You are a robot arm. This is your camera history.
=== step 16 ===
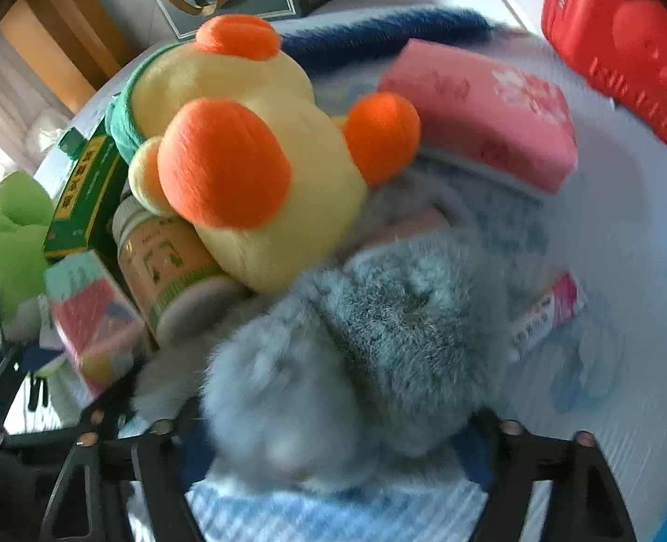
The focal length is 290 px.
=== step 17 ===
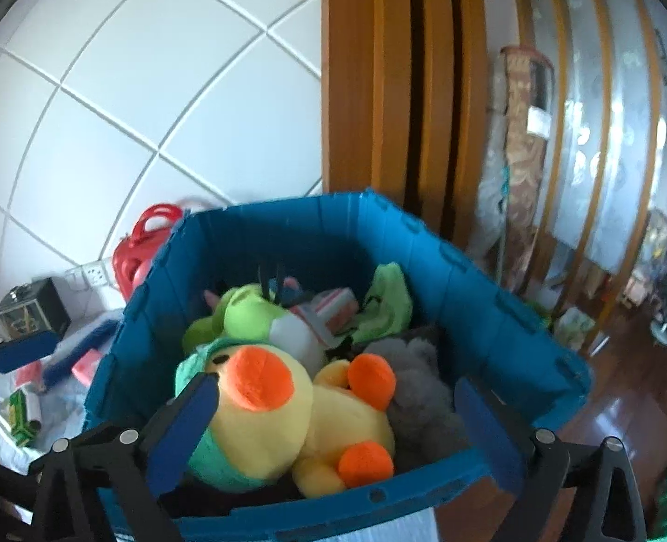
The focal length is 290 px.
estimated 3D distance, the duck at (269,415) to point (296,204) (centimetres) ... 49.7
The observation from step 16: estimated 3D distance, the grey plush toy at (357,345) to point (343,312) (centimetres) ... 1.0
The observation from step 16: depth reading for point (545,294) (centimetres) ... 13.0
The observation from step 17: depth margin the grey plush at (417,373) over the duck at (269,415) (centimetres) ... 7.7
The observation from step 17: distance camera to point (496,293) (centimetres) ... 26.6
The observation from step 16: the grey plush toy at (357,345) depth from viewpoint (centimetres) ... 7.7
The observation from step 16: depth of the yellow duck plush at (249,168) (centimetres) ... 7.3
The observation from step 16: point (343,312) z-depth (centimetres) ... 7.9
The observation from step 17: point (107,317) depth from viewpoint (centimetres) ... 68.7
